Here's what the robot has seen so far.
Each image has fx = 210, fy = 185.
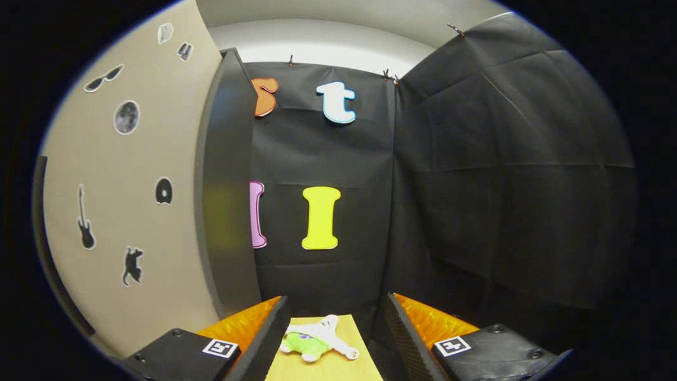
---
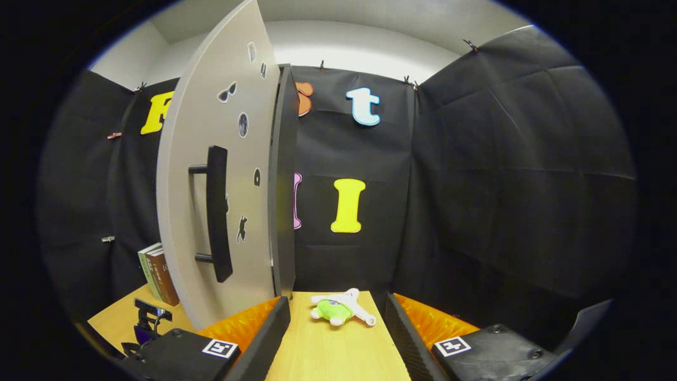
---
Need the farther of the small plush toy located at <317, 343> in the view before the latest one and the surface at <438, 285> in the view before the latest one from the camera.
surface at <438, 285> in the view before the latest one

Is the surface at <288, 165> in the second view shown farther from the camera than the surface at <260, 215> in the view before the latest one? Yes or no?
No.

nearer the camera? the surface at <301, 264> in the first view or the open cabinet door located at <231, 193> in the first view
open cabinet door located at <231, 193> in the first view

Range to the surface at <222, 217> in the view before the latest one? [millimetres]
362

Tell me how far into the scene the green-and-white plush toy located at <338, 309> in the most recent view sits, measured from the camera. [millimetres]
547

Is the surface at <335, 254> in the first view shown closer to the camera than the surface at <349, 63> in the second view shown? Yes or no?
Yes.

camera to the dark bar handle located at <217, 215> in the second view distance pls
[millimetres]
158

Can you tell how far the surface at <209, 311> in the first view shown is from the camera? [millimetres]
251

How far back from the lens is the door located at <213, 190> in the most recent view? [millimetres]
152

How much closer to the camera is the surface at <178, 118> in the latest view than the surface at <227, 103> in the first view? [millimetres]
228

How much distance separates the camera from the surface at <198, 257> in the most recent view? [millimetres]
150

